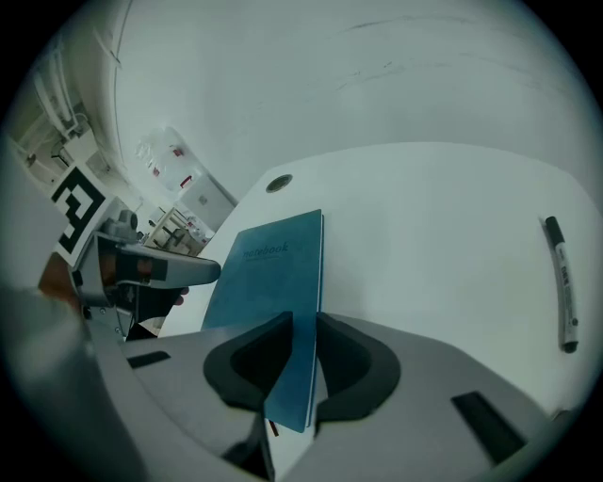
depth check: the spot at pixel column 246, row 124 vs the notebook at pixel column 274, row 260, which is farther The spot at pixel column 246, row 124.
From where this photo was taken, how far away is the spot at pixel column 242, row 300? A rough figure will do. About 14 centimetres.
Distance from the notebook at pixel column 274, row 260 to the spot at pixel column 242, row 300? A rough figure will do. About 6 centimetres.
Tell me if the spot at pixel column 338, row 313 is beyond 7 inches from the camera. Nope.
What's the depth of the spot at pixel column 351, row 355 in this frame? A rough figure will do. About 6 centimetres.
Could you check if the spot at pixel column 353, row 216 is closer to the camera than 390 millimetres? Yep.
